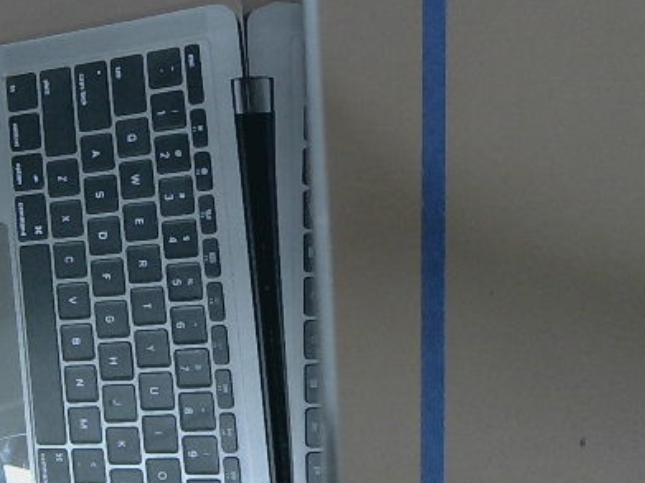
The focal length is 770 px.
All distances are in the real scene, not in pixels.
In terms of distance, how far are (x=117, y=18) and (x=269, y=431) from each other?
0.206 meters

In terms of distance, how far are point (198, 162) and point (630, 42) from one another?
0.190 meters

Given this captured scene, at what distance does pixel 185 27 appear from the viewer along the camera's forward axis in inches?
13.67

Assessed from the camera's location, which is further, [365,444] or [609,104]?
[365,444]

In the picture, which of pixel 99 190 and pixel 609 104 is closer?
pixel 609 104

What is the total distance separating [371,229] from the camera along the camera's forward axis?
34.0cm

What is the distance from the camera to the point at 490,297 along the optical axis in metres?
0.332

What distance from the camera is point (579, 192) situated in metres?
0.324

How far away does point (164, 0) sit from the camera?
1.159 feet

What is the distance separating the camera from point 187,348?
0.351 metres

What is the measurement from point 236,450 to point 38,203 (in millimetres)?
149

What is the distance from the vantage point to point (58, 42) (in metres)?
0.358

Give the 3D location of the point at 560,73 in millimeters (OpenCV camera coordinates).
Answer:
(99, -70, 323)

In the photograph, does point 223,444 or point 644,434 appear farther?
point 223,444

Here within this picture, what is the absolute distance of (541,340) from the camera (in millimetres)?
329

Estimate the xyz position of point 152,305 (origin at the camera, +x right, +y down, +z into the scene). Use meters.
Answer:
(-0.079, 0.030, 0.352)

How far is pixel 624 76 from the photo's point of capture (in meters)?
0.319

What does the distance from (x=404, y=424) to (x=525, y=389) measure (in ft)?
0.174

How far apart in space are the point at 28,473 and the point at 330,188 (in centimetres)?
20.1

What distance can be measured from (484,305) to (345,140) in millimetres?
93

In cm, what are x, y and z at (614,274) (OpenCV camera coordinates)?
(11.9, 1.3, 32.3)
